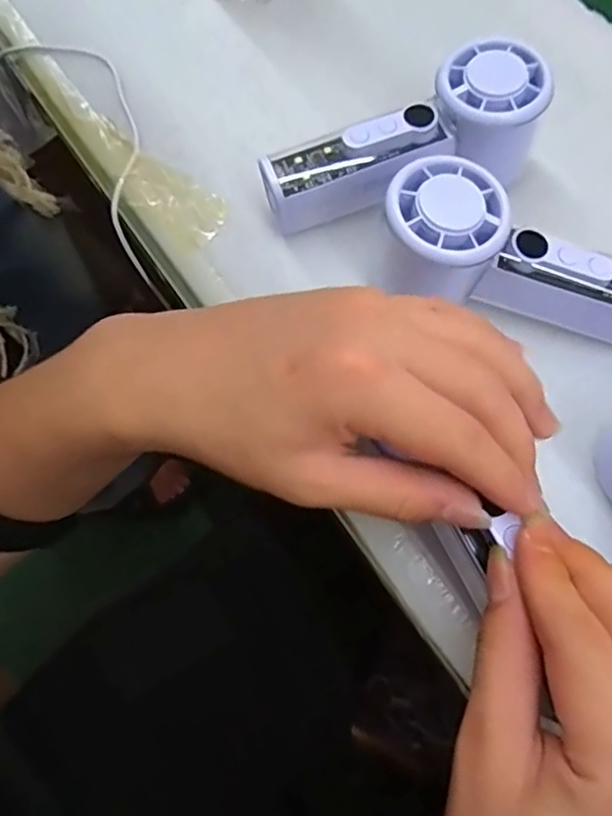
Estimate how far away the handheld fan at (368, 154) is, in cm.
31.6
